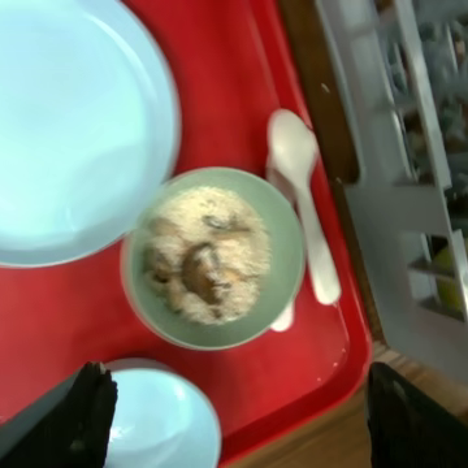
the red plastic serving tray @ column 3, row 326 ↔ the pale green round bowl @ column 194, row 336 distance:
13 cm
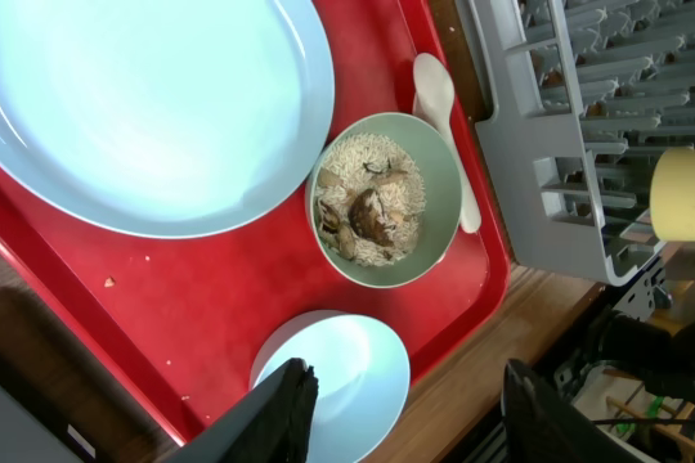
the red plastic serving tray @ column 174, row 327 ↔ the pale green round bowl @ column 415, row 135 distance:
21 cm
